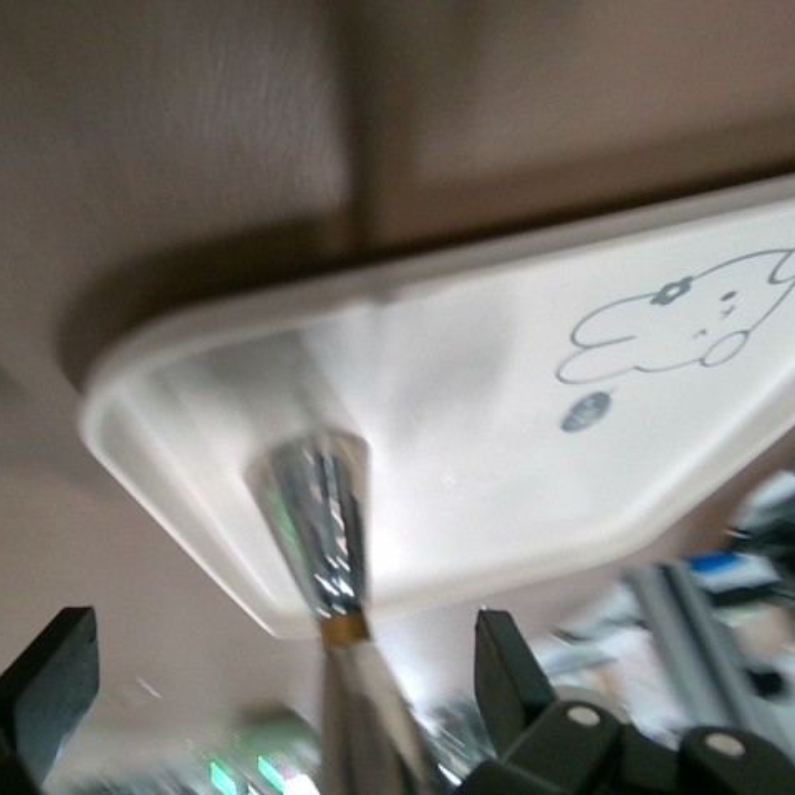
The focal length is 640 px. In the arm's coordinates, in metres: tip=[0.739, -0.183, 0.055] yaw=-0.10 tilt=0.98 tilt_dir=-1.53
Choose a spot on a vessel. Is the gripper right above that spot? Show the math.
Vessel: pixel (320, 530)
Going straight down, the gripper lands at: (250, 459)
Error right in the image ≈ 0.016 m
Error up in the image ≈ -0.001 m
Image right, in the arm's axes = (cos(yaw), sin(yaw)) = (cos(-0.10), sin(-0.10)) = (0.995, -0.100)
Image up, in the arm's axes = (-sin(yaw), cos(yaw)) = (0.100, 0.995)
Move = error right · image right + error up · image up = 0.016 · (0.995, -0.100) + (-0.001) · (0.100, 0.995) = (0.016, -0.003) m
Target = tip + move = (0.739, -0.183) + (0.016, -0.003) = (0.755, -0.186) m
Length of the move = √(0.016² + (-0.003)²) = 0.016 m
Lined up (within 0.02 m)? 0.016 < 0.02, so yes
